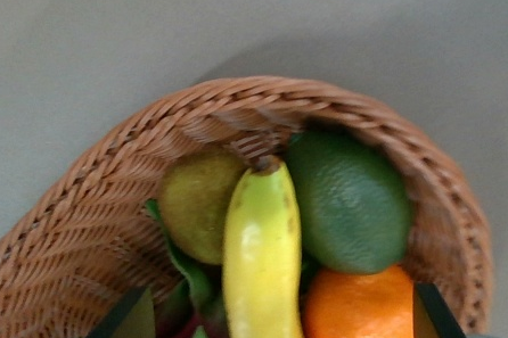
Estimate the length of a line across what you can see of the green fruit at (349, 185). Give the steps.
True size ≈ 7.4 cm
Opposite edges: (338, 132), (367, 272)
Apparent size = √((367 - 338)² + (272 - 132)²) = 143 px
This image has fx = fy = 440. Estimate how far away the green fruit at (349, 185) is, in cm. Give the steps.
Depth = focal length × true size / apparent size = 440 × 7.4 / 143 = 22.8 cm
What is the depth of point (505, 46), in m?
0.272
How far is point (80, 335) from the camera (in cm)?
30.5
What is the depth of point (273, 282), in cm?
20.7
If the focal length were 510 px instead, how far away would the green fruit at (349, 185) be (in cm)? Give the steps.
Depth = focal length × true size / apparent size = 510 × 7.4 / 143 = 26.4 cm
